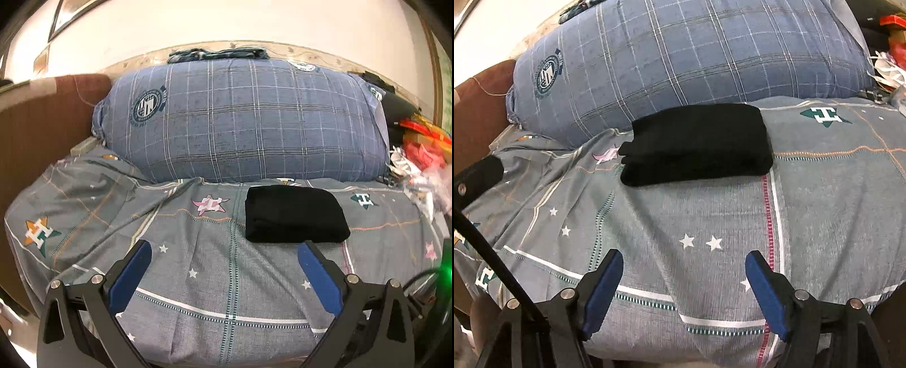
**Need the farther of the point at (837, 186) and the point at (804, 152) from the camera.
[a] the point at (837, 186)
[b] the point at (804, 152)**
[b]

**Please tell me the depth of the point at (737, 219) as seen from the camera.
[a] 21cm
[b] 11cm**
[a]

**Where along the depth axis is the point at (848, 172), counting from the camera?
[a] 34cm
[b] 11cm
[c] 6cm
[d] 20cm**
[d]

